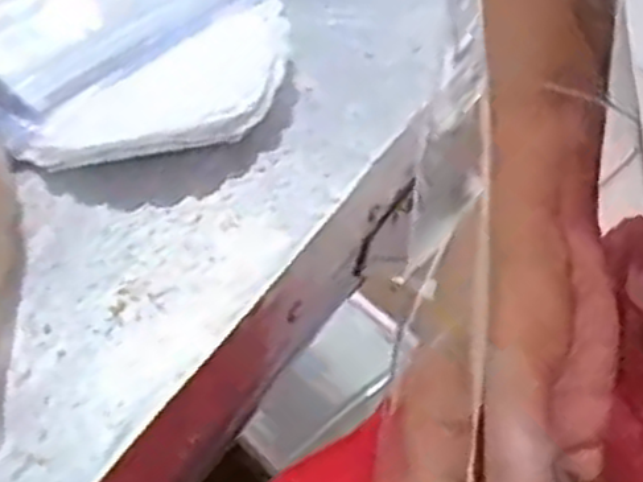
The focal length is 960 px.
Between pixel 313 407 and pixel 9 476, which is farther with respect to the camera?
pixel 313 407

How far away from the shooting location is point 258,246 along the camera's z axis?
48.0cm

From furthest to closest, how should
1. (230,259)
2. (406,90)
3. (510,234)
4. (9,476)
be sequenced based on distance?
(406,90), (230,259), (9,476), (510,234)

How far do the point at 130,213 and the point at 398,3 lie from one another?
0.700 feet

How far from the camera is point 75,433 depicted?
42.7 centimetres

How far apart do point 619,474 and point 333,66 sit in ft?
0.99

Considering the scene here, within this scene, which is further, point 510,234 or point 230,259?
point 230,259

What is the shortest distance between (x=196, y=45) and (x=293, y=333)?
7.16 inches

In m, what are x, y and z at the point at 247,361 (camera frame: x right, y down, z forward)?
(-0.034, 0.058, 0.470)

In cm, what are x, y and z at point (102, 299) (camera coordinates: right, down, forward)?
(-10.2, 2.8, 47.4)

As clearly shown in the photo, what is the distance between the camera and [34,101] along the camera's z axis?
536 millimetres

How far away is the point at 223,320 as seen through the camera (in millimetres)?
454

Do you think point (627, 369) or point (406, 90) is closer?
point (627, 369)

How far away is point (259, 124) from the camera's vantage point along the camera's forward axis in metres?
0.52

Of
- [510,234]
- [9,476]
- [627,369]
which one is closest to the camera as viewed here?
[510,234]

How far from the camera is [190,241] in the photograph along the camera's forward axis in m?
0.49

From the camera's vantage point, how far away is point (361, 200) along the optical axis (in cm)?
51.3

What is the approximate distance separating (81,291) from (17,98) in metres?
0.12

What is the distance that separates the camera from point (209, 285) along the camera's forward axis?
0.47 meters

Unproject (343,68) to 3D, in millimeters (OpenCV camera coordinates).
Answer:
(14, -98, 557)

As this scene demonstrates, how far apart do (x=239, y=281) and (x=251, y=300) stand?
0.042ft

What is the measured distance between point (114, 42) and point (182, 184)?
10.2 cm

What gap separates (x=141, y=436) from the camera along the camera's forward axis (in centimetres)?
42.6
